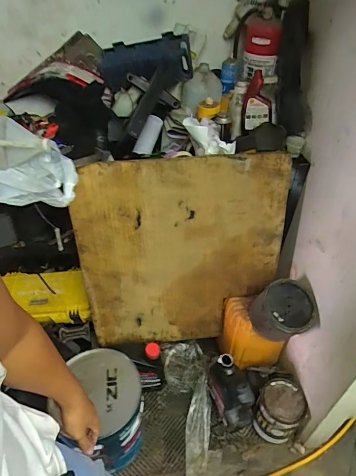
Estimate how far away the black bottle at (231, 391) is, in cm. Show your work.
Opposite edges: (218, 356), (246, 425)
Real span ≈ 28.2 cm
Span in the image = √((246 − 218)² + (425 − 356)²) = 74 px
Focal length ≈ 340 px
Distance = focal length × real span ÷ span in the image = 340 × 28.2 ÷ 74 = 129.6 cm
